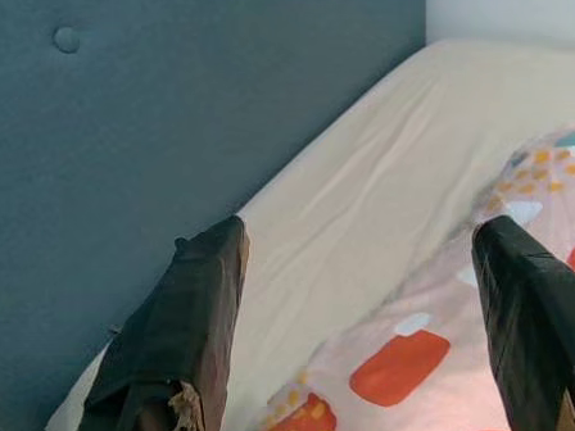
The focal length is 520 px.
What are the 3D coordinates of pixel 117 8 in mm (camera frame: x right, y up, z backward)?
(-149, 182, -447)

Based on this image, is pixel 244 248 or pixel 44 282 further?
pixel 44 282

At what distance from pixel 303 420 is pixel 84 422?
25.2cm

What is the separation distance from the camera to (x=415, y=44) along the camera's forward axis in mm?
864

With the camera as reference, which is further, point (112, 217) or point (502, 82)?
point (502, 82)

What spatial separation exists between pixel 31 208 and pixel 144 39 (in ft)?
0.596

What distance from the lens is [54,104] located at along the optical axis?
0.438 metres

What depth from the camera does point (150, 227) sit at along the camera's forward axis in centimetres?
56.1

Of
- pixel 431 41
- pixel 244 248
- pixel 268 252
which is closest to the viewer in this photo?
pixel 244 248

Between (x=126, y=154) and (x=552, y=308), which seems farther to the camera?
(x=126, y=154)

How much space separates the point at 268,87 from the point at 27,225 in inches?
12.40

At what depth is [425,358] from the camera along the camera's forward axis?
0.299 m

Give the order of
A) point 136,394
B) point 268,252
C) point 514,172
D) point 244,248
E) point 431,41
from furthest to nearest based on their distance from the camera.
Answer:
1. point 431,41
2. point 268,252
3. point 514,172
4. point 244,248
5. point 136,394

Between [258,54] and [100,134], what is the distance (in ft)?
0.701

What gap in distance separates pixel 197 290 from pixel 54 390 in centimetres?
54.0

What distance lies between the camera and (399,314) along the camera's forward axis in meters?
0.348

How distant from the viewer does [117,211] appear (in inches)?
20.49

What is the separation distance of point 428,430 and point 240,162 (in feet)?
1.438

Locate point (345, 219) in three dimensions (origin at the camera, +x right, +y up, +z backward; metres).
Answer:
(0.070, -0.004, -0.620)

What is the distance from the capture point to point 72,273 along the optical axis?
0.507 meters

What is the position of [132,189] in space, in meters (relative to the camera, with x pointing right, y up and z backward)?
(-0.154, 0.027, -0.524)

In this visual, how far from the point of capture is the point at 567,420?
0.221ft

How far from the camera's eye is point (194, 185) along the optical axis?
59.2 cm
